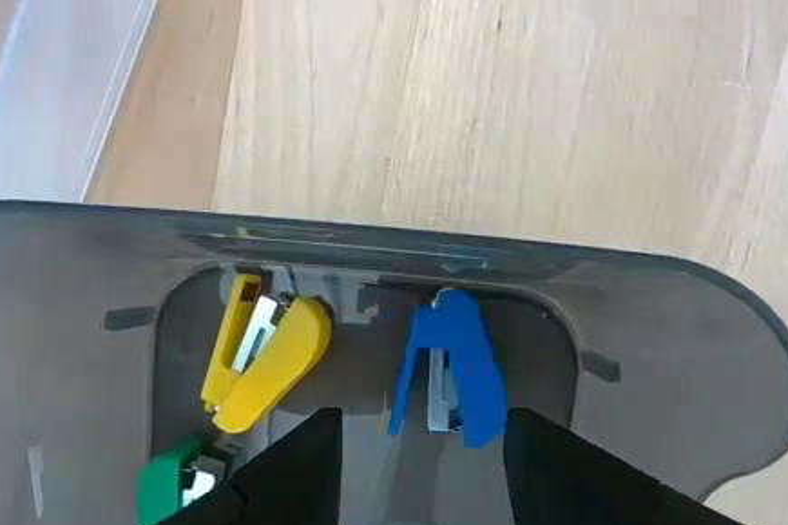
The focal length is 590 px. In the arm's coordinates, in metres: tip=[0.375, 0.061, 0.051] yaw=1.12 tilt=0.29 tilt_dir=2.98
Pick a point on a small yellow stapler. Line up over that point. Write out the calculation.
Small yellow stapler: pixel (272, 343)
Going straight down, the gripper lands at: (421, 386)
Offset right in the image ≈ -0.039 m
Offset up in the image ≈ 0.012 m
Image right, in the arm's axes = (cos(yaw), sin(yaw)) = (cos(1.12), sin(1.12)) = (0.436, 0.900)
Image up, in the arm's axes = (-sin(yaw), cos(yaw)) = (-0.900, 0.436)
Move = offset right * image right + offset up * image up = -0.039 * (0.436, 0.900) + 0.012 * (-0.900, 0.436) = (-0.028, -0.030) m
Goal = tip + move = (0.375, 0.061) + (-0.028, -0.030) = (0.347, 0.031) m
Length of the move = sqrt((-0.028)^2 + (-0.030)^2) = 0.041 m
Lined up to begin with (within 0.02 m)? 0.041 >= 0.02, so no
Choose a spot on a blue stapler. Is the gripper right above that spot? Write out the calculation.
Blue stapler: pixel (468, 391)
Going straight down, the gripper lands at: (421, 386)
Offset right in the image ≈ 0.012 m
Offset up in the image ≈ 0.001 m
Image right, in the arm's axes = (cos(yaw), sin(yaw)) = (cos(1.12), sin(1.12)) = (0.436, 0.900)
Image up, in the arm's axes = (-sin(yaw), cos(yaw)) = (-0.900, 0.436)
Move = offset right * image right + offset up * image up = 0.012 * (0.436, 0.900) + 0.001 * (-0.900, 0.436) = (0.004, 0.011) m
Goal = tip + move = (0.375, 0.061) + (0.004, 0.011) = (0.379, 0.072) m
Length of the move = sqrt(0.004^2 + 0.011^2) = 0.012 m
Lined up (within 0.02 m)? 0.012 < 0.02, so yes
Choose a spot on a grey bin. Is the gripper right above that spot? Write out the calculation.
Grey bin: pixel (46, 308)
Going straight down, the gripper lands at: (421, 386)
Offset right in the image ≈ -0.110 m
Offset up in the image ≈ 0.021 m
Image right, in the arm's axes = (cos(yaw), sin(yaw)) = (cos(1.12), sin(1.12)) = (0.436, 0.900)
Image up, in the arm's axes = (-sin(yaw), cos(yaw)) = (-0.900, 0.436)
Move = offset right * image right + offset up * image up = -0.110 * (0.436, 0.900) + 0.021 * (-0.900, 0.436) = (-0.067, -0.090) m
Goal = tip + move = (0.375, 0.061) + (-0.067, -0.090) = (0.308, -0.029) m
Length of the move = sqrt((-0.067)^2 + (-0.090)^2) = 0.112 m
Lined up (within 0.02 m)? 0.112 >= 0.02, so no
